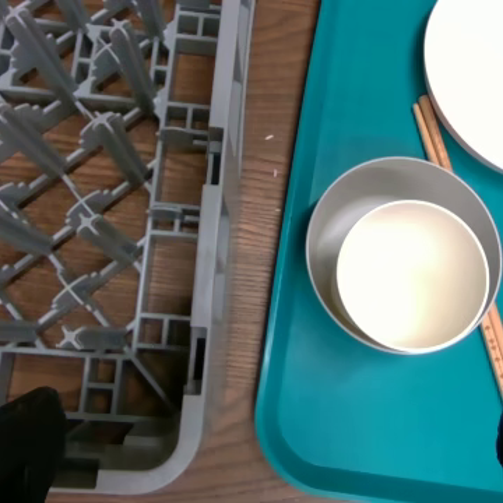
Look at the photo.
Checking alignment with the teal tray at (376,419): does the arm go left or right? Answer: right
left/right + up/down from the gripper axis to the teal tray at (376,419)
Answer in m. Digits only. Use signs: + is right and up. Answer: 0.061, -0.156
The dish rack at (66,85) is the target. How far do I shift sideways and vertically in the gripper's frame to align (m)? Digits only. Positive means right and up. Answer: -0.137, 0.042
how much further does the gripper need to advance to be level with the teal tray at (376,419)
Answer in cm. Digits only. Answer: 14.7
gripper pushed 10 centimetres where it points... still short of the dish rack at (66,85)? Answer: Yep.
